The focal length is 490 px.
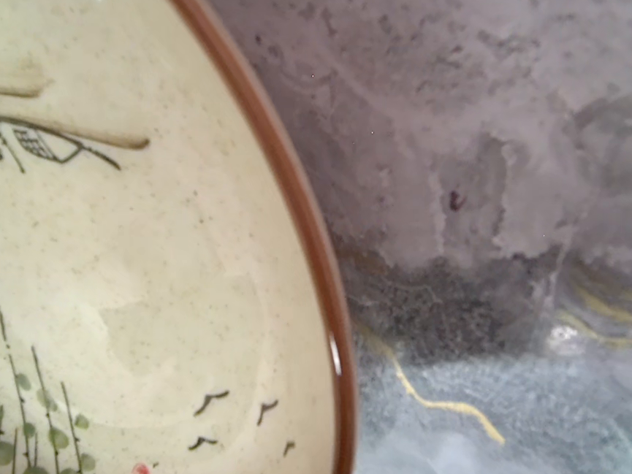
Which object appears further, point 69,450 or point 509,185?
point 69,450

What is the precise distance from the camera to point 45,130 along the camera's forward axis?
11.3 cm

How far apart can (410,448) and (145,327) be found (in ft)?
0.239

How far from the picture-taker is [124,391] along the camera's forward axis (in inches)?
5.50

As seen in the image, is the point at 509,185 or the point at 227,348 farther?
the point at 227,348

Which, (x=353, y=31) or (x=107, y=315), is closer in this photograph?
(x=353, y=31)

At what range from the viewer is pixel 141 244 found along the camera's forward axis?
11.7 cm

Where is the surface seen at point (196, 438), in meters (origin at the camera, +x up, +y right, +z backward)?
(-0.051, -0.032, -0.133)

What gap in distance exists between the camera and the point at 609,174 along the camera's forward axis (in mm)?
83

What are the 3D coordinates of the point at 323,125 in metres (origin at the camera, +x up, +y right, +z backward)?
(0.020, 0.002, -0.098)

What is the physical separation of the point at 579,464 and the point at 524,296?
40mm

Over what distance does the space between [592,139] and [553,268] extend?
23 mm

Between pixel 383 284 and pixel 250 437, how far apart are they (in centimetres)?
5.1

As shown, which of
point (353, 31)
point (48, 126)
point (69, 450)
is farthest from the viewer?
point (69, 450)

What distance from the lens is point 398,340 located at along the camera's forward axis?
4.35 inches

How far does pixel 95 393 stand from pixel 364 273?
91mm

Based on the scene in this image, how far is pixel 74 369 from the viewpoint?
14.4 cm

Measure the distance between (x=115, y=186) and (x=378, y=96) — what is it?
62 mm

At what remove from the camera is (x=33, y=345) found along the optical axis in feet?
0.480

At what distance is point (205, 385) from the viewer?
4.98 inches

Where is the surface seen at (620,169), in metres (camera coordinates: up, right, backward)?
(0.010, 0.051, -0.082)

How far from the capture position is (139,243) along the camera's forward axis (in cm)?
11.7

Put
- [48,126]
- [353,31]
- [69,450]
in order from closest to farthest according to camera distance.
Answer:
[353,31] < [48,126] < [69,450]
